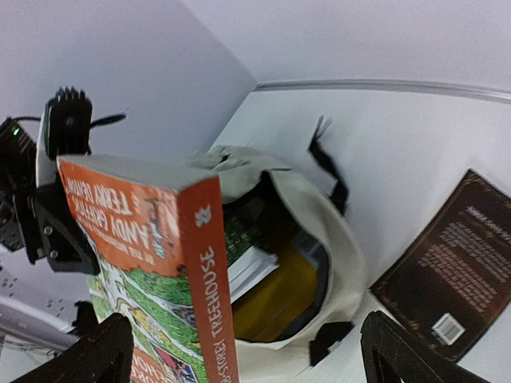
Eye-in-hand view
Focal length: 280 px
**Question:** To line the gripper up with the black book along the image's horizontal axis, should it move left or right?
**Answer:** Right

**Question:** left or right: gripper position relative to the bag at (334, 231) in the image?
**Answer:** Left

